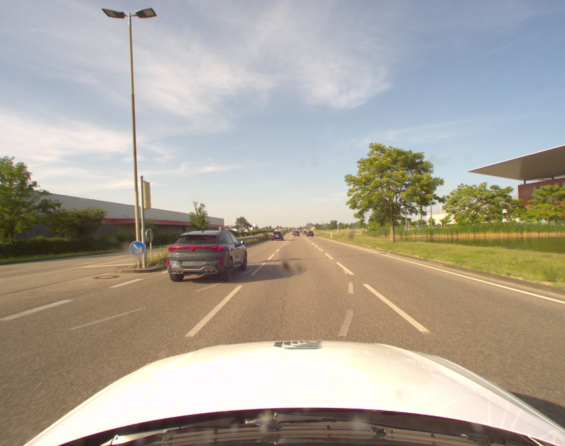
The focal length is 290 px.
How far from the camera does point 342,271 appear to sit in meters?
10.9

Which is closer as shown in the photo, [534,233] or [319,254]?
[319,254]

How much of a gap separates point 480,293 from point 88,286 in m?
10.5

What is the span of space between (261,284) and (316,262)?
6.23 metres

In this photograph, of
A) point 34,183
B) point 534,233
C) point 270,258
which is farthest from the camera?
point 534,233

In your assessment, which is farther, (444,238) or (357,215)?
(444,238)

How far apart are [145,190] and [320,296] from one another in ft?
30.4

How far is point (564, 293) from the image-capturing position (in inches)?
246

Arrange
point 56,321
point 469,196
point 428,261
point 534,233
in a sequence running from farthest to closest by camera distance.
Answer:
point 469,196 > point 534,233 > point 428,261 > point 56,321

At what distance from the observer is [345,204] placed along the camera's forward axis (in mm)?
36695

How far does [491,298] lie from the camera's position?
6178mm

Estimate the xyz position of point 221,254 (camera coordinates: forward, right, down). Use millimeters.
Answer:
(8105, -1646, 857)

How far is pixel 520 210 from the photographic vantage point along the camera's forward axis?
2359 inches

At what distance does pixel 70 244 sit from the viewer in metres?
38.6

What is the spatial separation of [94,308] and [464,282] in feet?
30.7

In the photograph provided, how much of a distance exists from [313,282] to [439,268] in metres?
5.86

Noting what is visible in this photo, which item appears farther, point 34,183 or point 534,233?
point 534,233

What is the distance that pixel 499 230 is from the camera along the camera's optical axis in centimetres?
5189

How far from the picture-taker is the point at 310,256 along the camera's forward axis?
17.7 metres

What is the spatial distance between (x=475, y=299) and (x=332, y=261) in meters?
8.33

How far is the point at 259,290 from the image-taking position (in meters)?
7.71

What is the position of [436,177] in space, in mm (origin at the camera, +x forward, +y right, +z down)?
(32842, 17715, -5146)

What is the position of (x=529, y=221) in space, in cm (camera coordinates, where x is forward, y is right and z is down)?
(6008, 5269, -27)
